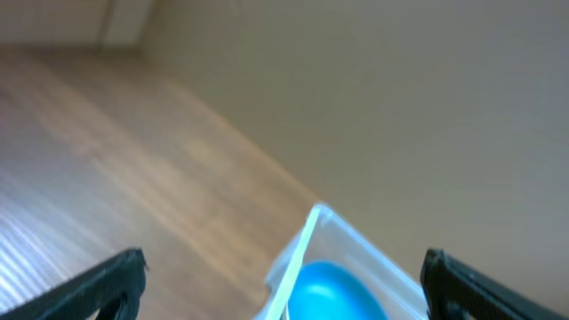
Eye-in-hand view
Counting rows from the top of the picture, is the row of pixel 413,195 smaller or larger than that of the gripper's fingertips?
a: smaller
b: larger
a

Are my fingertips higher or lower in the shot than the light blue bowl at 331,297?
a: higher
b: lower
a

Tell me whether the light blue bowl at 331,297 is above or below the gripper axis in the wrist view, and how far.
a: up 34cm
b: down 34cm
b

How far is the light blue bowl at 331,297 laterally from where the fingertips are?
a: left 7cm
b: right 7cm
b

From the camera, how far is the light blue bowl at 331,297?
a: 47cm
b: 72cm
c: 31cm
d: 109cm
a

